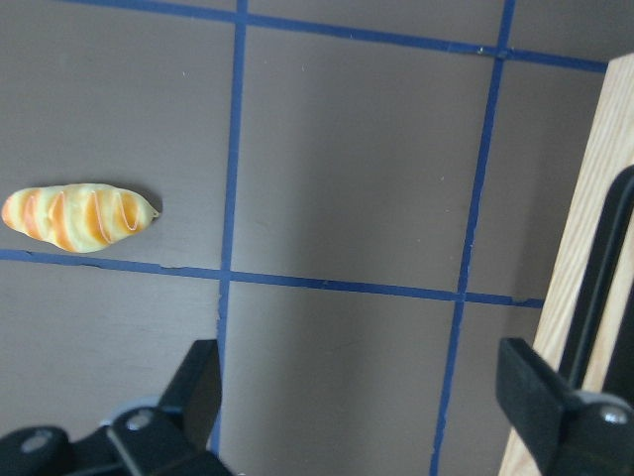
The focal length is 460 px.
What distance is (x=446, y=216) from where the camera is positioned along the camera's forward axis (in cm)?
46.0

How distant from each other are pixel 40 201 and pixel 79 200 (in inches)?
1.45

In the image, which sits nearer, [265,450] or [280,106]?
[280,106]

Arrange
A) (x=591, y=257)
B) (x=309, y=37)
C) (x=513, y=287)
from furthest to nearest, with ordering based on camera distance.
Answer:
(x=513, y=287) → (x=309, y=37) → (x=591, y=257)

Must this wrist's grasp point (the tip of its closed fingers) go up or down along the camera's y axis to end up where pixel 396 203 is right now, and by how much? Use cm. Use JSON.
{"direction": "up", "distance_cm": 7.1}

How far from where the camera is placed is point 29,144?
0.432 m

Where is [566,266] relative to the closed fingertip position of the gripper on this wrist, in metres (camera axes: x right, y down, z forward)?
(0.163, -0.017, 0.175)

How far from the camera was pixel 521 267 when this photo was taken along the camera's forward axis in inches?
18.61

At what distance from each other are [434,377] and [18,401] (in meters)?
0.434

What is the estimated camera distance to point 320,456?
0.502m

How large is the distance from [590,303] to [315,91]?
0.294 meters

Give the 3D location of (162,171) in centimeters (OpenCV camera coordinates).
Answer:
(-15.5, -6.2, 44.2)

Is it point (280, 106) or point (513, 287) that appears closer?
point (280, 106)

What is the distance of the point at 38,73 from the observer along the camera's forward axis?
42.2 centimetres

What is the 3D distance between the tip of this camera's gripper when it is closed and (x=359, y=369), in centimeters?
34.2

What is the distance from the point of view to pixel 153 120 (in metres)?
0.433

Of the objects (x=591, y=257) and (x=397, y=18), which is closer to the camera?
(x=591, y=257)

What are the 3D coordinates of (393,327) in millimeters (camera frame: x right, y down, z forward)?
(71, 94, 479)

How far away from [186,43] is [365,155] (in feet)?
0.634

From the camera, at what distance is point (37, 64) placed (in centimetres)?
42.0

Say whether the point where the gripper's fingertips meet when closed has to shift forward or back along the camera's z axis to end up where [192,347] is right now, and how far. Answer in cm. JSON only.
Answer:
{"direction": "back", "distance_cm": 2.6}

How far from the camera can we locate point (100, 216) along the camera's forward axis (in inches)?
16.13

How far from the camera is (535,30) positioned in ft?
1.421

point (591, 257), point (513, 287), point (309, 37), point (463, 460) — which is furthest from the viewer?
point (463, 460)

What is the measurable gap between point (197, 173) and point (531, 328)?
1.230ft

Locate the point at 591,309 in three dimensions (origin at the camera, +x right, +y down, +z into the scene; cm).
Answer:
(14.6, 4.0, 25.3)

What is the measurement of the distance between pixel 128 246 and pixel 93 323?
0.089 m
